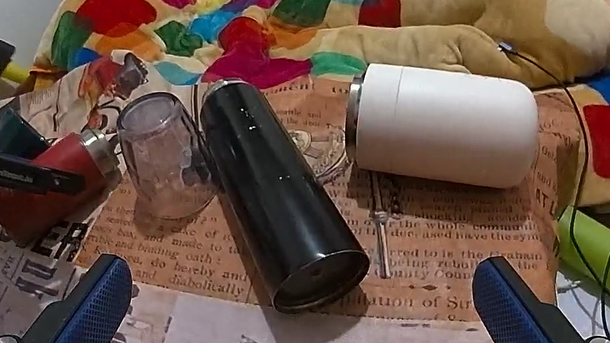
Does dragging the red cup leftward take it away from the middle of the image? Yes
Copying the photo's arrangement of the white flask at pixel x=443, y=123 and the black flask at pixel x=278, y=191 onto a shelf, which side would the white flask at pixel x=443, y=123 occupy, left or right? Right
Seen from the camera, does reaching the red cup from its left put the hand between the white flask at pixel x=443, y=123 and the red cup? No
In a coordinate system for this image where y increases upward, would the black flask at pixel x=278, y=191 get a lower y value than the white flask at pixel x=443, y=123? Yes
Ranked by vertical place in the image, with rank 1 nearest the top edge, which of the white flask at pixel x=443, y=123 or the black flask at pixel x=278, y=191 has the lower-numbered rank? The white flask
